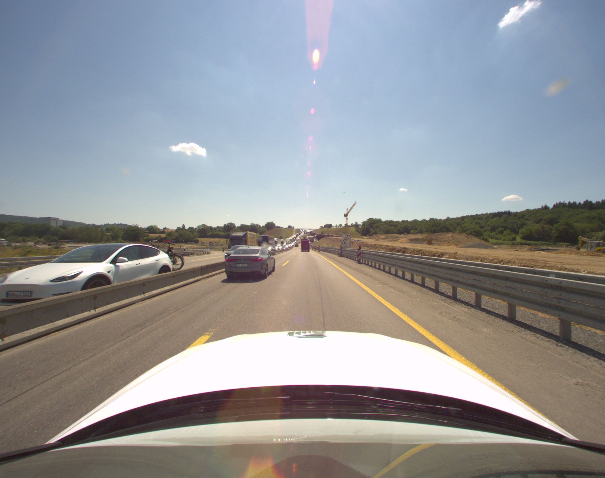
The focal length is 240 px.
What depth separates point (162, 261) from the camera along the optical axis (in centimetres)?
889

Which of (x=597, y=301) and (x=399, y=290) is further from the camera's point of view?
(x=399, y=290)

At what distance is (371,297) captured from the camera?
6.56 meters

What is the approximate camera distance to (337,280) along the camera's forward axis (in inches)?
377

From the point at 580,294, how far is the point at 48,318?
8590 mm

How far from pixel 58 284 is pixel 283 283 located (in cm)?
604

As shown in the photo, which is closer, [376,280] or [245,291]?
[245,291]

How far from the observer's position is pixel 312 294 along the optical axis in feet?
22.8

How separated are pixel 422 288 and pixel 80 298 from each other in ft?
30.6

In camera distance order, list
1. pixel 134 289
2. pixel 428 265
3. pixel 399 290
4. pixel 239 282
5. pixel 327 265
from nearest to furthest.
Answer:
pixel 134 289, pixel 399 290, pixel 428 265, pixel 239 282, pixel 327 265

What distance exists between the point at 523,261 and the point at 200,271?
17.4m

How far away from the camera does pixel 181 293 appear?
734 cm

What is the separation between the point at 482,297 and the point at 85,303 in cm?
995

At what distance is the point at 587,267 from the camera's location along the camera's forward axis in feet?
36.3

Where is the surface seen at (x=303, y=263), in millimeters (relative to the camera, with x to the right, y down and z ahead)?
(142, 1883, 18623)

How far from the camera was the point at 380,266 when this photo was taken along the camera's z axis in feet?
48.7

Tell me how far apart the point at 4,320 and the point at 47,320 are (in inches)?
23.8

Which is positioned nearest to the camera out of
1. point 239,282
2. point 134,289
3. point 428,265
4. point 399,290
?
point 134,289

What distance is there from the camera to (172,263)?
9.54 m

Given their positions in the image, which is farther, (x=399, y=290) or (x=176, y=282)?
(x=176, y=282)

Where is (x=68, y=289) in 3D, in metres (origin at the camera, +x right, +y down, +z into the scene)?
(-5.53, 1.17, 5.61)

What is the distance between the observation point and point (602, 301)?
126 inches

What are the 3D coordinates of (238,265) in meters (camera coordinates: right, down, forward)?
(-2.43, 1.01, 9.06)
